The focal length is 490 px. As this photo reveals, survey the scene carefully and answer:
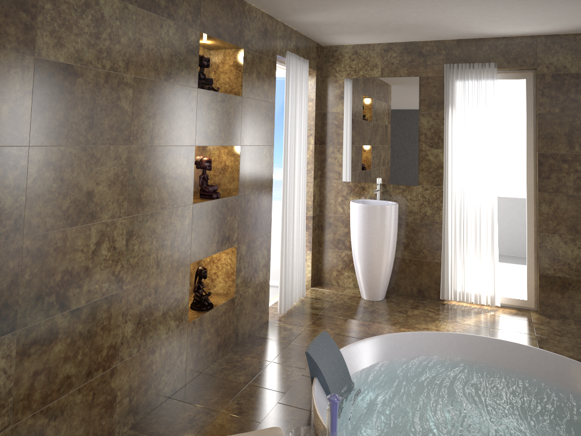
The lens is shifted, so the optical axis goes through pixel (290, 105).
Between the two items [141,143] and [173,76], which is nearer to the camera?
[141,143]

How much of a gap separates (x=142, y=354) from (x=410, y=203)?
2999mm

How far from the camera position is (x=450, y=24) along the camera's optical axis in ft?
13.8

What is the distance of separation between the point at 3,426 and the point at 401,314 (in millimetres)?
3213

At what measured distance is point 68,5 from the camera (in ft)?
6.99

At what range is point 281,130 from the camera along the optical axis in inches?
202

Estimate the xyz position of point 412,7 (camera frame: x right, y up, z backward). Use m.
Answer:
(0.91, 0.74, -3.68)

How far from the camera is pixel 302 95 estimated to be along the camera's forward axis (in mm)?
4639

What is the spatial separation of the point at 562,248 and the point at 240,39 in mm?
3325

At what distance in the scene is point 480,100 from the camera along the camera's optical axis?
461 cm

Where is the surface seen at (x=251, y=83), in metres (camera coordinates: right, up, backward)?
(-0.30, 0.17, -3.74)

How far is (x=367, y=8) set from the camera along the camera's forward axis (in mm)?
3765

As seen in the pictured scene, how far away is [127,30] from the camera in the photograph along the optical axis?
247cm

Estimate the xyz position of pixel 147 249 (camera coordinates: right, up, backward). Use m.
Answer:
(-0.76, -0.77, -2.61)

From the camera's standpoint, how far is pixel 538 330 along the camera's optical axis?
13.0 ft

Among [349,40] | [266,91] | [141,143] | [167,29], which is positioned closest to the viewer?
[141,143]

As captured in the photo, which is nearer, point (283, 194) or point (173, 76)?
point (173, 76)

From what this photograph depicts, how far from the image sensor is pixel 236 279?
3511 millimetres

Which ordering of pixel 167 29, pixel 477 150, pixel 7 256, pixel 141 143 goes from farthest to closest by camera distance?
pixel 477 150, pixel 167 29, pixel 141 143, pixel 7 256

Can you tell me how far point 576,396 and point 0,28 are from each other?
11.3 ft

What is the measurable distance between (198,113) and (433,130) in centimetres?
263

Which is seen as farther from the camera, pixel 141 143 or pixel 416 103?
pixel 416 103

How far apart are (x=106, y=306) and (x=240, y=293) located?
4.59ft
